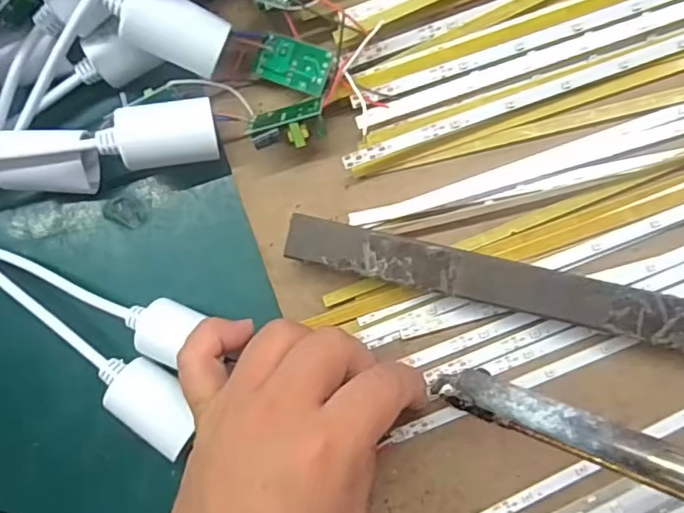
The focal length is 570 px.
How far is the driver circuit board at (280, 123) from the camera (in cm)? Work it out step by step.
Opposite edges: (248, 135), (322, 112)
Physical size ~ 3.5 cm
Size in the image = sqrt((322 - 248)**2 + (135 - 112)**2) = 77 px
Distance from the camera = focal length * physical size / size in the image = 570 * 3.5 / 77 = 25.9 cm
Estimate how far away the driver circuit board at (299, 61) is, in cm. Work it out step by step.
Opposite edges: (258, 52), (331, 77)
Physical size ~ 3.6 cm
Size in the image = sqrt((331 - 258)**2 + (77 - 52)**2) = 77 px
Distance from the camera = focal length * physical size / size in the image = 570 * 3.6 / 77 = 26.6 cm
